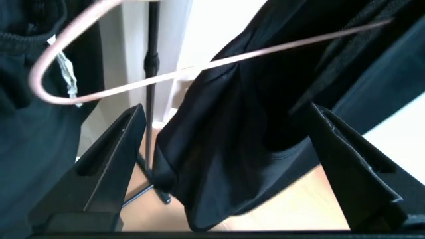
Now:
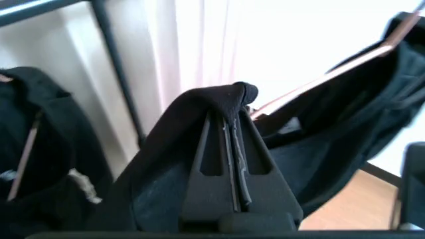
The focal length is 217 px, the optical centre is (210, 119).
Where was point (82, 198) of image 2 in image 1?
[60, 89]
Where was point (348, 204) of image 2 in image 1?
[323, 215]
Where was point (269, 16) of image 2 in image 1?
out of view
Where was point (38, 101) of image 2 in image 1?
out of view
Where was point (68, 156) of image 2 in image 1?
[55, 20]
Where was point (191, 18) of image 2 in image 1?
out of view
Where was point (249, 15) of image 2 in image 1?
out of view
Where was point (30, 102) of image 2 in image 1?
out of view
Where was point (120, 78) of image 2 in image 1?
out of view
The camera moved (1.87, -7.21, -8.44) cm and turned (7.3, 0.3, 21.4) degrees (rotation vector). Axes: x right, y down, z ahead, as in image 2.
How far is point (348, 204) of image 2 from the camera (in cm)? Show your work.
In image 1: (323, 215)
Lens distortion: small
With the camera's turn undone = (323, 215) rotated by (-7.3, -0.3, -21.4) degrees = (361, 197)
Parallax in x = 361 - 348 = 13 px
Pixels from centre = 361 - 210 = 151 px
Depth = (focal length · move right - pixels from centre · move ahead) / parallax = (217 · 1.87 - 151 · (-8.44)) / 13 = (405.79 - (-1274.44)) / 13 = 1680.23 / 13 = 129.2 cm
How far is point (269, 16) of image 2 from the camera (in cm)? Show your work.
In image 1: out of view, so can't triangulate
Depth ≈ 120.9 cm
